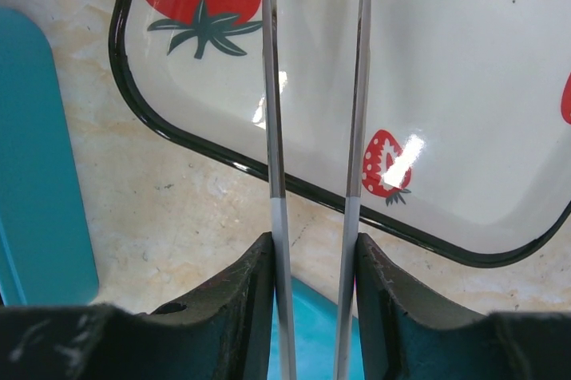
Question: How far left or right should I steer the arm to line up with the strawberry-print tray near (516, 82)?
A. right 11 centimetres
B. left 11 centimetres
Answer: A

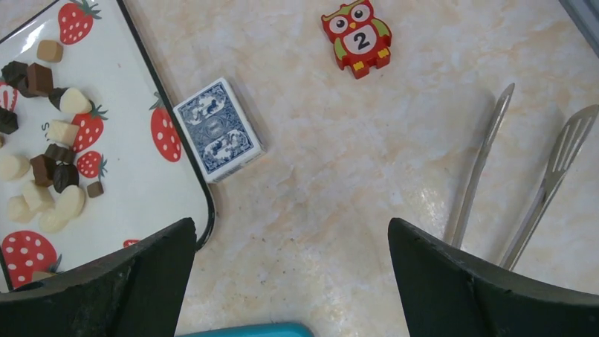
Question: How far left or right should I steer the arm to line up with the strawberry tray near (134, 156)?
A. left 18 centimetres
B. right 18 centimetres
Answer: A

